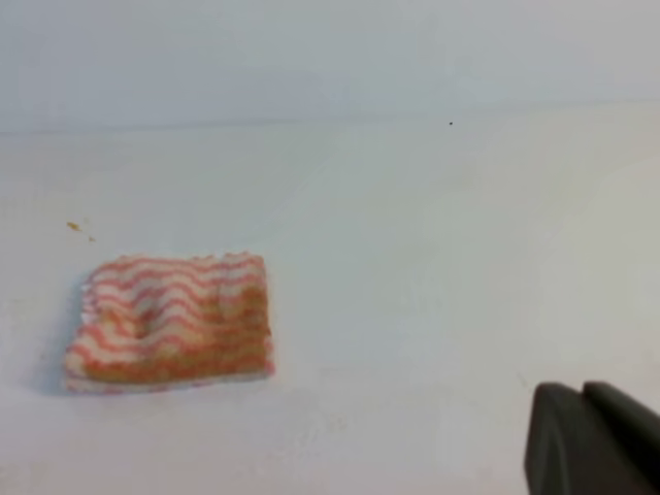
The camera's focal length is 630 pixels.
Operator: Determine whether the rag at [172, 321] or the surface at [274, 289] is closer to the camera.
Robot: The rag at [172, 321], by the look of it.
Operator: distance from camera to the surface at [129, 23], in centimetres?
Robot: I'd estimate 52.9 centimetres.
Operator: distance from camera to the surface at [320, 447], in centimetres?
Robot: 31.3 centimetres, roughly.
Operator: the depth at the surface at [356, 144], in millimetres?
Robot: Maybe 574 millimetres.
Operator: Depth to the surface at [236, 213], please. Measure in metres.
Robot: Maybe 0.473 metres.
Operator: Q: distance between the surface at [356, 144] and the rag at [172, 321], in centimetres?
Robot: It's about 28.9 centimetres.
